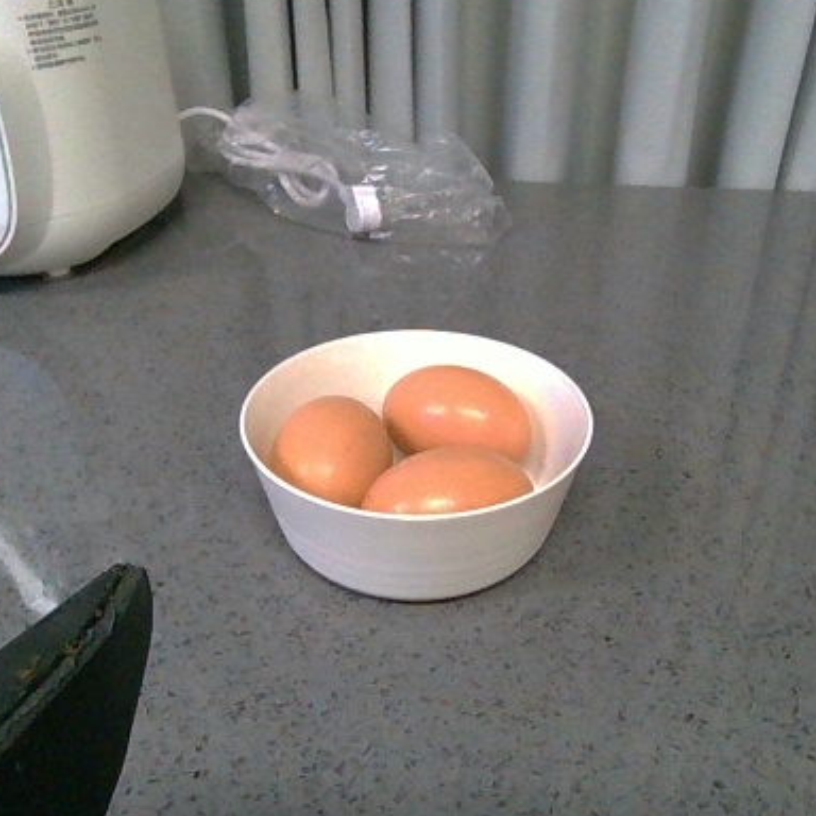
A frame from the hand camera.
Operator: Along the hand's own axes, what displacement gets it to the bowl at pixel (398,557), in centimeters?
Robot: Left: 1.2 centimetres, down: 9.3 centimetres and forward: 11.6 centimetres
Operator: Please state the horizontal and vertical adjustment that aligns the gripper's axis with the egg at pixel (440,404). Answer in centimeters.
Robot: Right: 0.2 centimetres and down: 8.3 centimetres
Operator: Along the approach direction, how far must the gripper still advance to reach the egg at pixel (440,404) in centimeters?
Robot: 18.7 centimetres
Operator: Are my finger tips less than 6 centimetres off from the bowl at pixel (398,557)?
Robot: No
